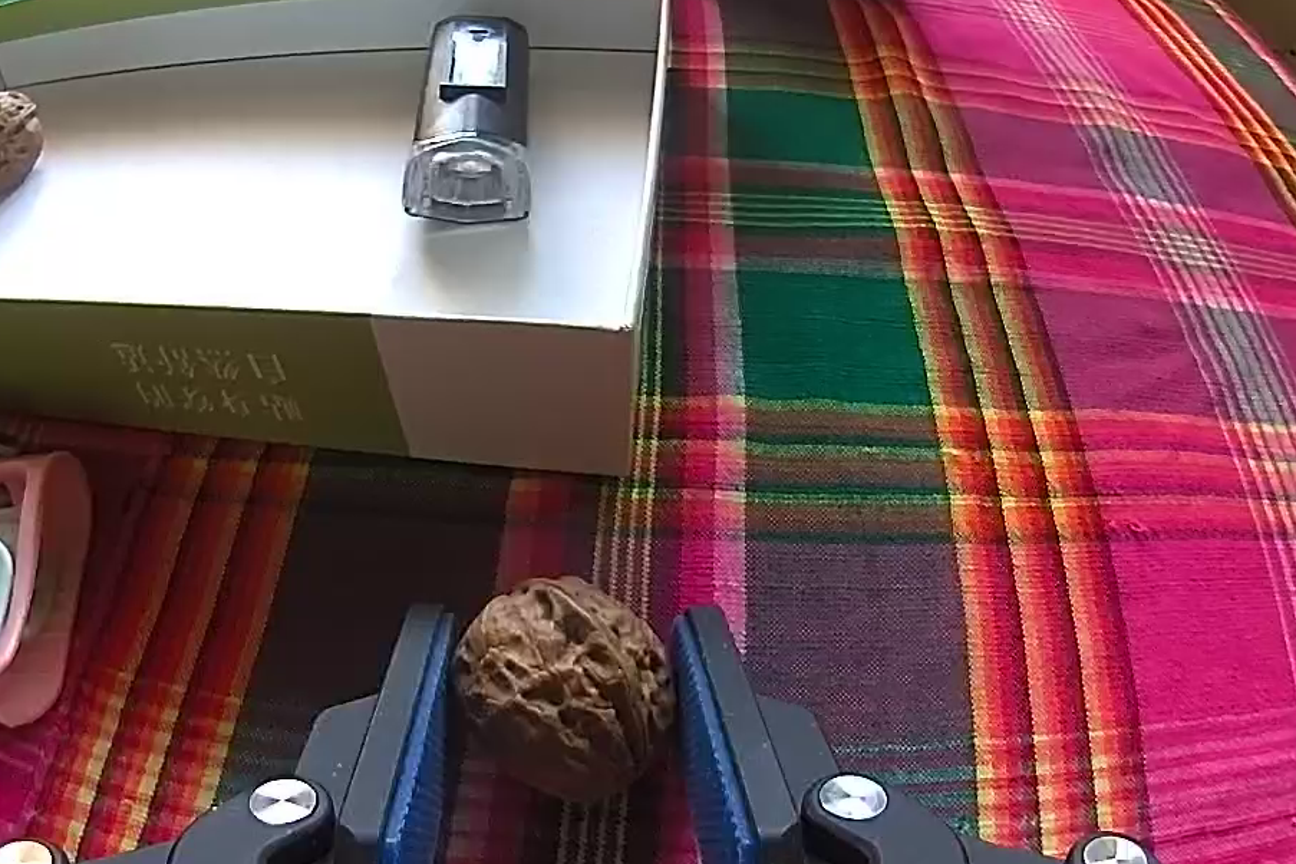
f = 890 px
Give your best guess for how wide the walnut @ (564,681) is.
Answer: 29 millimetres
